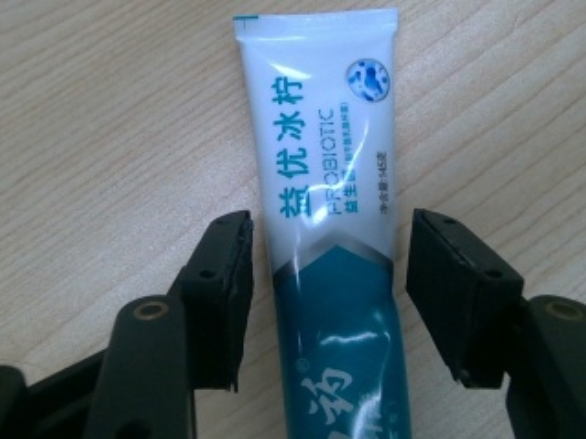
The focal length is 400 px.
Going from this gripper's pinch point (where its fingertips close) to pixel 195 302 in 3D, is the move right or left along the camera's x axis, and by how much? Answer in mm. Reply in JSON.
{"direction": "left", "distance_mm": 26}

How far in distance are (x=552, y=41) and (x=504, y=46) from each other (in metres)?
0.014

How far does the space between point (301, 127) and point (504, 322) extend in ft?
0.215

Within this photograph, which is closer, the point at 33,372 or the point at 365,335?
the point at 365,335

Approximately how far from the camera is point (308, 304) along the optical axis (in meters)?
0.084

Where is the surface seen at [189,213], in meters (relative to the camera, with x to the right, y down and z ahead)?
(-0.032, -0.002, 0.122)

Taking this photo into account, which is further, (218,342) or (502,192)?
(502,192)

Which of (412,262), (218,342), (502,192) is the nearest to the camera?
(218,342)

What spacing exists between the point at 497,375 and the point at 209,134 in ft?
0.318

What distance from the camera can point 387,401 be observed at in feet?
0.271

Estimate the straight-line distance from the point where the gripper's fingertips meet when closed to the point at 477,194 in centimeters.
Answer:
4.9

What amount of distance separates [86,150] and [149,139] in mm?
20

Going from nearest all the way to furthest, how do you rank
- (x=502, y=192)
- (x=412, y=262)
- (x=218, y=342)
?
(x=218, y=342)
(x=412, y=262)
(x=502, y=192)

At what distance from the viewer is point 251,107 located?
11.0 cm

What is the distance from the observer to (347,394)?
84mm

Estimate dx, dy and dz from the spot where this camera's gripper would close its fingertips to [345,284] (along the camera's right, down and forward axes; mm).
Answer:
(3, 7, -27)

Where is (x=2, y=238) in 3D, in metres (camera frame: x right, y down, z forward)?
(-0.092, 0.006, 0.124)

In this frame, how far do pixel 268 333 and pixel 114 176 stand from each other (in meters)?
0.068

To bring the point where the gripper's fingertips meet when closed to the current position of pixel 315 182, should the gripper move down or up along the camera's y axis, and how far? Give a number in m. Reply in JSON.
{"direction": "up", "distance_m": 0.017}

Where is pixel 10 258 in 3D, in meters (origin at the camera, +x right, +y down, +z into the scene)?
(-0.089, 0.012, 0.123)

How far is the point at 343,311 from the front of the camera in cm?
8.3

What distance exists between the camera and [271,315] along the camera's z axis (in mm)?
121

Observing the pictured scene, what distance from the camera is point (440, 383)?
0.120m

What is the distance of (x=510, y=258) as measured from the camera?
0.119 metres

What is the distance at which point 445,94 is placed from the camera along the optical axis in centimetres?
12.0

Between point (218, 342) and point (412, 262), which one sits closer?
point (218, 342)

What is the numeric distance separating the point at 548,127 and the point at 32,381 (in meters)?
0.177
